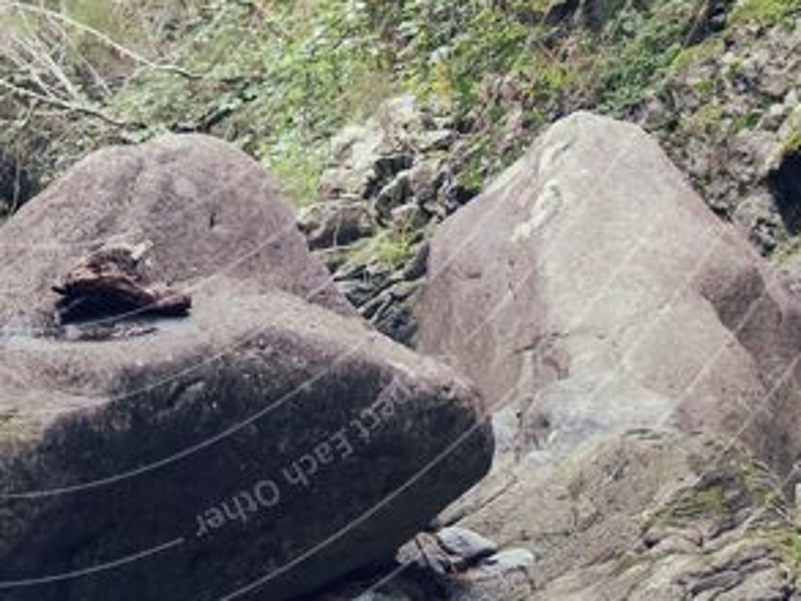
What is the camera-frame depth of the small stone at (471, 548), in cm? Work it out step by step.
Edges: (434, 532), (490, 561)
Real span across the view ≈ 19.5 cm
Span in pixels = sqrt((490 - 434)^2 + (561 - 532)^2) = 63 px
Focal length ≈ 2400 px
Depth = focal length * real span / span in pixels = 2400 * 19.5 / 63 = 742.9 cm
